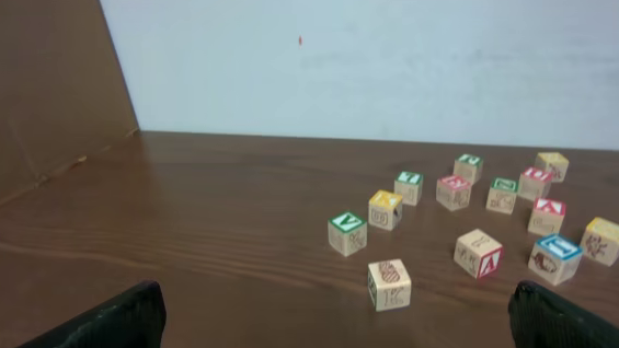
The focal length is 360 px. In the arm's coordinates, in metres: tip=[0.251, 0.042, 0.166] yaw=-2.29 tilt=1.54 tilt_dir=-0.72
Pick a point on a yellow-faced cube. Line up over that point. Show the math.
Yellow-faced cube: at (606, 235)
Spot straight below the gripper: below the picture
Gap right in the picture ≈ 0.258 m
Gap up in the picture ≈ 0.202 m
Picture right, in the arm's axes = (cos(yaw), sin(yaw)) = (cos(-2.29), sin(-2.29)) = (-0.659, -0.752)
Picture up, in the arm's axes = (-sin(yaw), cos(yaw)) = (0.752, -0.659)
Move = gap right * picture right + gap up * picture up = 0.258 * (-0.659, -0.752) + 0.202 * (0.752, -0.659) = (-0.018, -0.327) m
New position = tip + move = (0.251, 0.042) + (-0.018, -0.327) = (0.233, -0.285) m
Length of the move = sqrt((-0.018)^2 + (-0.327)^2) = 0.327 m
Already lined up (within 0.02 m)? 0.327 >= 0.02, so no
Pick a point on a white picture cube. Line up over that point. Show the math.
White picture cube: at (389, 278)
Spot straight below the gripper: below the picture
Gap right in the picture ≈ 0.044 m
Gap up in the picture ≈ 0.156 m
Picture right, in the arm's axes = (cos(yaw), sin(yaw)) = (cos(-2.29), sin(-2.29)) = (-0.659, -0.752)
Picture up, in the arm's axes = (-sin(yaw), cos(yaw)) = (0.752, -0.659)
Move = gap right * picture right + gap up * picture up = 0.044 * (-0.659, -0.752) + 0.156 * (0.752, -0.659) = (0.088, -0.136) m
New position = tip + move = (0.251, 0.042) + (0.088, -0.136) = (0.339, -0.094) m
Length of the move = sqrt(0.088^2 + (-0.136)^2) = 0.162 m
Already lined up (within 0.02 m)? 0.162 >= 0.02, so no
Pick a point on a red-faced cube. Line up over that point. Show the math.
Red-faced cube: at (535, 177)
Spot straight below the gripper: below the picture
Gap right in the picture ≈ 0.246 m
Gap up in the picture ≈ 0.317 m
Picture right, in the arm's axes = (cos(yaw), sin(yaw)) = (cos(-2.29), sin(-2.29)) = (-0.659, -0.752)
Picture up, in the arm's axes = (-sin(yaw), cos(yaw)) = (0.752, -0.659)
Move = gap right * picture right + gap up * picture up = 0.246 * (-0.659, -0.752) + 0.317 * (0.752, -0.659) = (0.076, -0.394) m
New position = tip + move = (0.251, 0.042) + (0.076, -0.394) = (0.327, -0.352) m
Length of the move = sqrt(0.076^2 + (-0.394)^2) = 0.401 m
Already lined up (within 0.02 m)? 0.401 >= 0.02, so no
